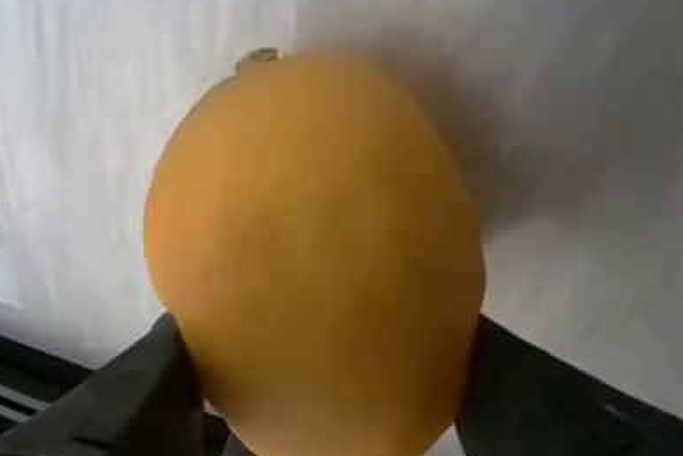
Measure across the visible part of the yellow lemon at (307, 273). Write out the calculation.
Physical span: about 5.0 cm
Endpoints: (180, 336), (470, 194)
Apparent span = sqrt((470 - 180)^2 + (336 - 194)^2) = 323 px
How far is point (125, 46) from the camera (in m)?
0.14
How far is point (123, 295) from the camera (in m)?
0.19
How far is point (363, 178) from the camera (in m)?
0.08
